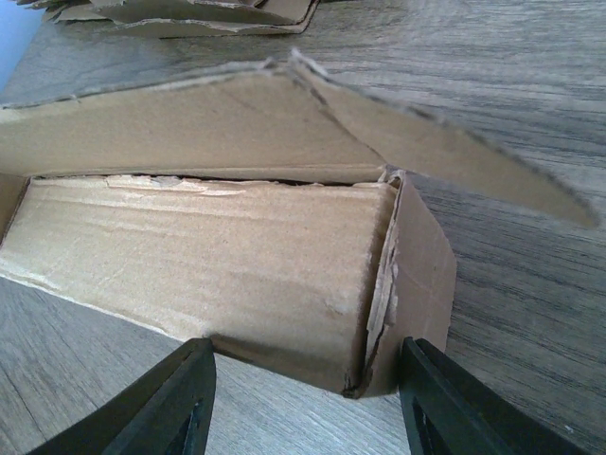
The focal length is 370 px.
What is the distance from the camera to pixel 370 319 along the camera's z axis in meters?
0.082

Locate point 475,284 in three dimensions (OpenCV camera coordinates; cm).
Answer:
(7.2, 2.4, 15.2)

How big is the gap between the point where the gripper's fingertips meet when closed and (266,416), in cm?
10.1

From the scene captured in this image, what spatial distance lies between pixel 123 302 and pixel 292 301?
6.1 cm

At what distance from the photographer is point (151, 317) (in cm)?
10.9

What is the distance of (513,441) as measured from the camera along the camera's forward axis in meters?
0.050

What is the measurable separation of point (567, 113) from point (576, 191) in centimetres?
3.6

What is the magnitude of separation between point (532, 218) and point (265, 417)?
0.149 meters

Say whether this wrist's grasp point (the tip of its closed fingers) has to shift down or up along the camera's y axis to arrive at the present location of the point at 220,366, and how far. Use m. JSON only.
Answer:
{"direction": "down", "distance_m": 0.040}

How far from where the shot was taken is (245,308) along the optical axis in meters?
0.095

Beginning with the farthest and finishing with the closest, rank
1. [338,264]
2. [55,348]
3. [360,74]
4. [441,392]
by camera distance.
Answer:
[55,348], [360,74], [338,264], [441,392]

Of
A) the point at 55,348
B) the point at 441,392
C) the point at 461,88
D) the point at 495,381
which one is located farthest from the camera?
the point at 55,348

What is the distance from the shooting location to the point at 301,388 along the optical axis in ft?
0.567

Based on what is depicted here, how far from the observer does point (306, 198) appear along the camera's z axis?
9.9cm

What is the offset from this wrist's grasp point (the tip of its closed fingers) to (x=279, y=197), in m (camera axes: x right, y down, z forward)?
(-0.008, -0.043, 0.008)

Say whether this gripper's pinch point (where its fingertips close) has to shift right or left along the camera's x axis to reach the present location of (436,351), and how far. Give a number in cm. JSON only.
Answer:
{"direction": "right", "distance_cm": 2.9}

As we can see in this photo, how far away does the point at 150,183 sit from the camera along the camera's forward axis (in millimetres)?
134

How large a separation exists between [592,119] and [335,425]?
168 mm

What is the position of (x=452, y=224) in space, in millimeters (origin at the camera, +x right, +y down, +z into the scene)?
(68, -1, 165)

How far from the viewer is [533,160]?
0.157 meters

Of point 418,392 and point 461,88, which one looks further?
point 461,88

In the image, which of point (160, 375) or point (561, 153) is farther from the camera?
point (561, 153)

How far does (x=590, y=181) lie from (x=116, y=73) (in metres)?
0.400

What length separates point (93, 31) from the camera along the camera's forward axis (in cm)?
43.3

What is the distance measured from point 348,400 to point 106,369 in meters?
0.168

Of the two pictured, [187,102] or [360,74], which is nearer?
[187,102]

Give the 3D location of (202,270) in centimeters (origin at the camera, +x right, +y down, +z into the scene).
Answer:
(-2.9, 1.2, 10.7)
